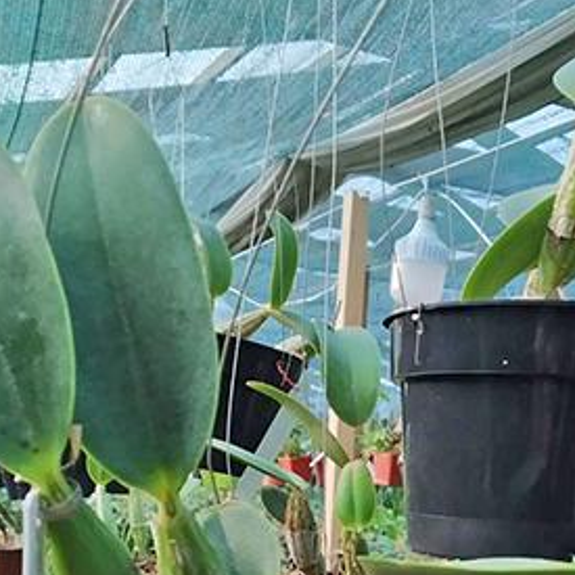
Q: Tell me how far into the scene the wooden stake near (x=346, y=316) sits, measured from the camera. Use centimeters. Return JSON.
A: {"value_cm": 104.8}
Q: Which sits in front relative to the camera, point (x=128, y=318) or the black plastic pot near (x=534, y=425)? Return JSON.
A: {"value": "point (x=128, y=318)"}
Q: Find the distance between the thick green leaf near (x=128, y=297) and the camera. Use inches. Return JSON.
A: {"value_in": 14.8}
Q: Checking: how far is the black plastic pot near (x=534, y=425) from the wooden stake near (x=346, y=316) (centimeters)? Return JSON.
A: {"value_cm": 51.8}
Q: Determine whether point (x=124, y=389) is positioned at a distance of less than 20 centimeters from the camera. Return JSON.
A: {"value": false}
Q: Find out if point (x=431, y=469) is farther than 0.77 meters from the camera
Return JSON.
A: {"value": false}
